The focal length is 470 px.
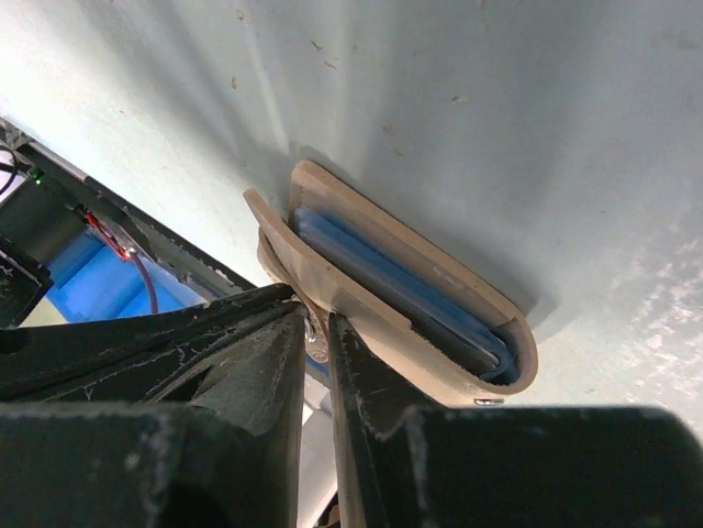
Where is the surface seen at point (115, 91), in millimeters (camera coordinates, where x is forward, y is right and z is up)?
(149, -77, 56)

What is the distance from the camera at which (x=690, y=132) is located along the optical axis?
51 mm

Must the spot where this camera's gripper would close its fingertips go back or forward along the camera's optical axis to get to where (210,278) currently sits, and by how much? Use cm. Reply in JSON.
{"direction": "forward", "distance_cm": 16.6}

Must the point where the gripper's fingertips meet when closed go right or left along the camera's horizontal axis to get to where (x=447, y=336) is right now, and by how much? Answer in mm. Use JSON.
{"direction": "right", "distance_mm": 33}

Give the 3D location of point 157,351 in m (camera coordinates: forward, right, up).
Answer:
(0.122, -0.052, -0.023)

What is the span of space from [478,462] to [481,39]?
4.7 centimetres

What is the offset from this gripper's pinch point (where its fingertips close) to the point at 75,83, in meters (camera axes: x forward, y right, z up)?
(0.018, -0.091, 0.085)

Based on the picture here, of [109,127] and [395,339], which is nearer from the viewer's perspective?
[395,339]

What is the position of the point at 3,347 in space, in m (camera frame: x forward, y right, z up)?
(0.107, -0.084, -0.020)

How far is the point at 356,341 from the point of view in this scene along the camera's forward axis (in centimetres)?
11.5

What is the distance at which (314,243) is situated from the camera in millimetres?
120

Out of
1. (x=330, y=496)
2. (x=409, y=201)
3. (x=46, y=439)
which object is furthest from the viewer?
(x=330, y=496)

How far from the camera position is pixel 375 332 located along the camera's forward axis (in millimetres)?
126

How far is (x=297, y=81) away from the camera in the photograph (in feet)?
0.28

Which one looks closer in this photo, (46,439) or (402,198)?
(46,439)

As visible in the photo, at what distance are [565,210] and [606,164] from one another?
0.45 inches

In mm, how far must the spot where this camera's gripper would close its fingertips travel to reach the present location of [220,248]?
106

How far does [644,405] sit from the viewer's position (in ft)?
0.33

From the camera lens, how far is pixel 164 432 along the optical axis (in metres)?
0.03

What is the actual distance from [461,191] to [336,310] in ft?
0.21

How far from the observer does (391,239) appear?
0.10 metres

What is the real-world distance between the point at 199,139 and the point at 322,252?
0.174 ft

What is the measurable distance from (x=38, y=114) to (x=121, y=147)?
10.1 centimetres

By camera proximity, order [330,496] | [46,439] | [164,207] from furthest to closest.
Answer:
1. [330,496]
2. [164,207]
3. [46,439]

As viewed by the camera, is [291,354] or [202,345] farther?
[202,345]

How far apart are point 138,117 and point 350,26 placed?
0.12m

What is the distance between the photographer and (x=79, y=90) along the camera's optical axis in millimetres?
173
